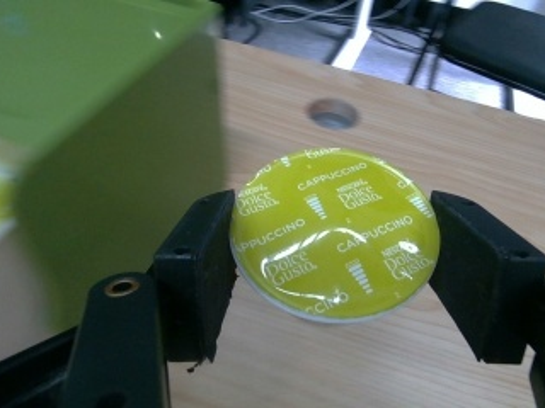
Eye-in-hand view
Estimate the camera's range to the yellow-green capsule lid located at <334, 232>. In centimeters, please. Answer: Close to 8.1 cm.
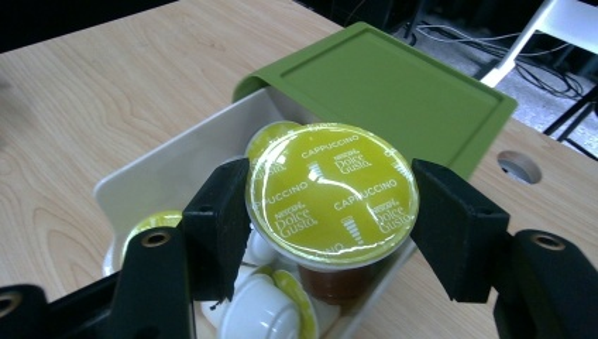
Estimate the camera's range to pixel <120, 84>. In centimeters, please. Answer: Close to 36.5 cm.
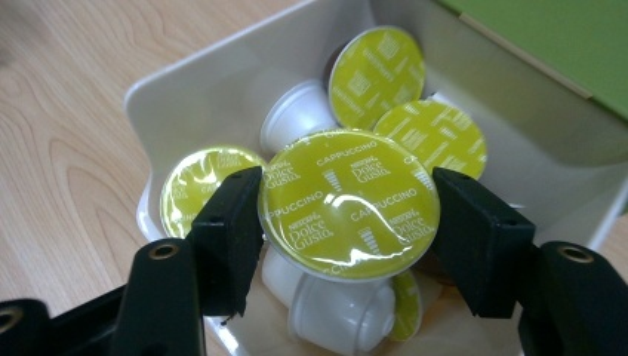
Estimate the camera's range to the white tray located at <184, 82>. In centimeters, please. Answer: Close to 12.0 cm.
